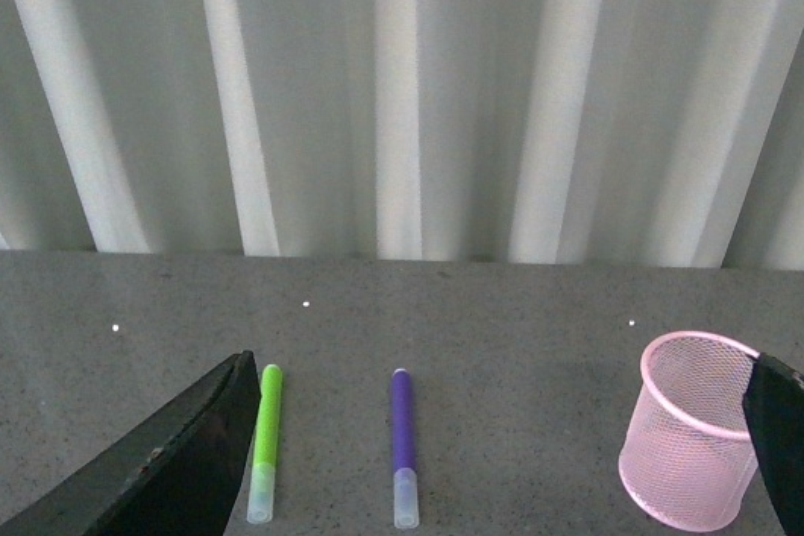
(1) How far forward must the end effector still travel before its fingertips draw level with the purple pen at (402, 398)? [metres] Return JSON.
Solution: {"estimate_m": 0.269}
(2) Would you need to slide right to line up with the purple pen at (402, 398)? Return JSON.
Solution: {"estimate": false}
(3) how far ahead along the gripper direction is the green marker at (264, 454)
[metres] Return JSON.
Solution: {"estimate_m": 0.210}
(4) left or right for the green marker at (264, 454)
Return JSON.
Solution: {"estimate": "left"}
